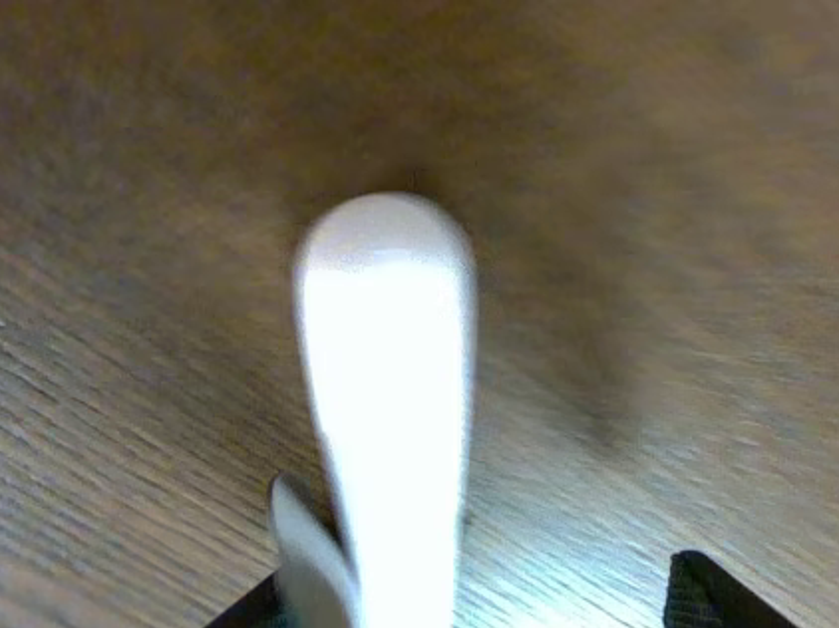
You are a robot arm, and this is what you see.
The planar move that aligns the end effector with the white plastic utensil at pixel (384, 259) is 1.6 cm to the left and 4.5 cm up.
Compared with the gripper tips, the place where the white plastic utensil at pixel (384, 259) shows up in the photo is higher.
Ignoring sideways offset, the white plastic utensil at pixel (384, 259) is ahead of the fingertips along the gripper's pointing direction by 1.6 cm.
